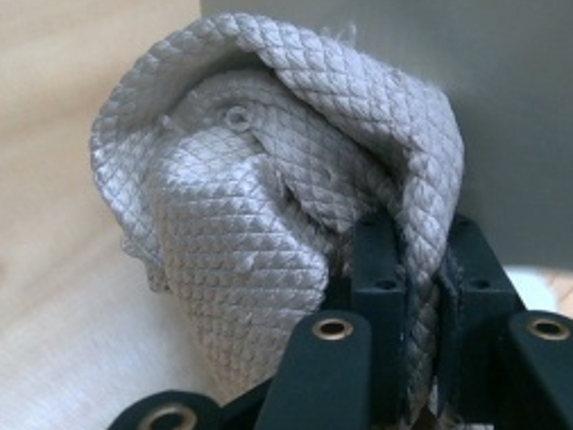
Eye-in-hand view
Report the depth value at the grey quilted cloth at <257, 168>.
103 millimetres
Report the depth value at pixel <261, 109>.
111 millimetres
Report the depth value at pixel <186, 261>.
109 millimetres
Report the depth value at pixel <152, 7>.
283 millimetres
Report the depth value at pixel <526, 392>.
60 millimetres
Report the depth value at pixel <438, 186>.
87 millimetres
